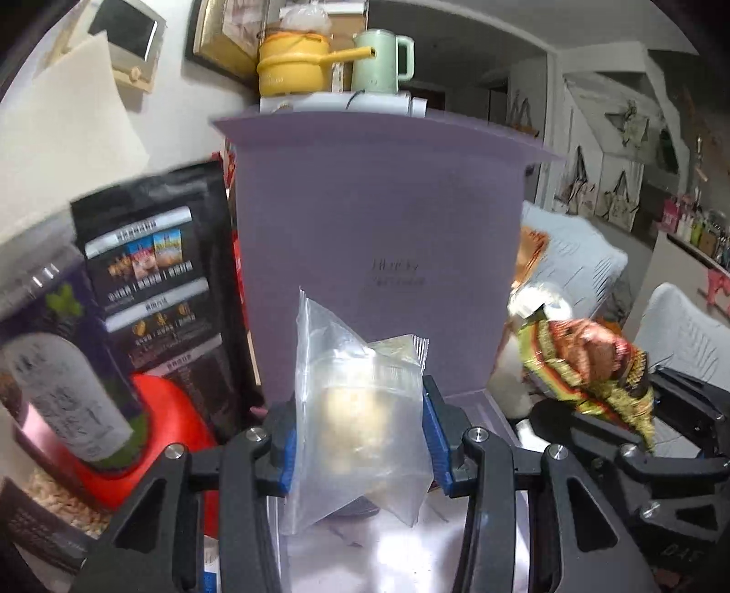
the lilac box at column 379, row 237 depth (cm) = 19
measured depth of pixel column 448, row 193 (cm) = 18
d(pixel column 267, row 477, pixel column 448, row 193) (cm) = 19
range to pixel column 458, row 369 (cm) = 25
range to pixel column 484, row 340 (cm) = 24
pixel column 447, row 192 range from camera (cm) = 18
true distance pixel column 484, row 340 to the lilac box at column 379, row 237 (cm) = 14
